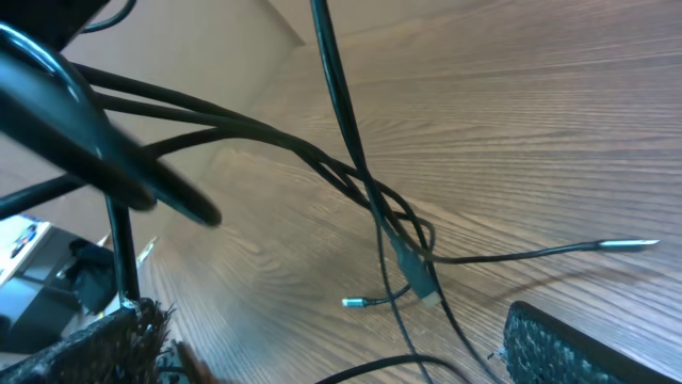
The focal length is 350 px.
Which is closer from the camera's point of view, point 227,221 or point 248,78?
point 227,221

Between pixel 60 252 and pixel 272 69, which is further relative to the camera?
pixel 60 252

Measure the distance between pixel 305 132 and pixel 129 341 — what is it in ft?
2.158

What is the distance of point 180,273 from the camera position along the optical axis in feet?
2.393

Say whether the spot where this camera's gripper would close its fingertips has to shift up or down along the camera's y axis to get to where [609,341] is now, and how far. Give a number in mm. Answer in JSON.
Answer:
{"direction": "down", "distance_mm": 76}

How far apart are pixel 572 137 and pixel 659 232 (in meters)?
0.123

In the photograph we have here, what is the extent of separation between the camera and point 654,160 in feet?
0.971

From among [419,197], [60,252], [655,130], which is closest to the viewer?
[655,130]

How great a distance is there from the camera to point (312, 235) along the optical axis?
20.68 inches

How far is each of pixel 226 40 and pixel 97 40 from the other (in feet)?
0.990

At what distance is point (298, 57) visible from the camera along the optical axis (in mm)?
986

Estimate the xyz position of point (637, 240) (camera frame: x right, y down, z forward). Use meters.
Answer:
(0.238, 0.040, 0.272)

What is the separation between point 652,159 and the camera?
0.973ft

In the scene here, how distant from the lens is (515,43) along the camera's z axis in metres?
0.476

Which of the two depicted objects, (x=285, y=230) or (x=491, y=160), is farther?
(x=285, y=230)

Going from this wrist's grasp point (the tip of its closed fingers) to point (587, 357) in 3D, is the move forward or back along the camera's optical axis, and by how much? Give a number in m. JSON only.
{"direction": "back", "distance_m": 0.029}

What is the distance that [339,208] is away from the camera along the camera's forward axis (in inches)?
20.53

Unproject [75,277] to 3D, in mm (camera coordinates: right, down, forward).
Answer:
(-2271, 757, 2960)

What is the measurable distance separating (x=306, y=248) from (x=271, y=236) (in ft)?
0.330

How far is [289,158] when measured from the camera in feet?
2.298

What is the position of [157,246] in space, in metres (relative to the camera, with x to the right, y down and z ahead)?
(-0.466, 0.146, 0.887)

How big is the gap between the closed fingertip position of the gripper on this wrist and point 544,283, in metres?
0.274

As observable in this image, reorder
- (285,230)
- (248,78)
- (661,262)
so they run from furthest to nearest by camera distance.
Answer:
(248,78)
(285,230)
(661,262)

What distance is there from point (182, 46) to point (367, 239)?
2.471ft

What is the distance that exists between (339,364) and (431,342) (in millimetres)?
110

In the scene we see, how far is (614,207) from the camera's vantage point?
295 millimetres

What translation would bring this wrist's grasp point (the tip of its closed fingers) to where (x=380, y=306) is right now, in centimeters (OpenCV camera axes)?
(4.8, 9.5, 29.1)
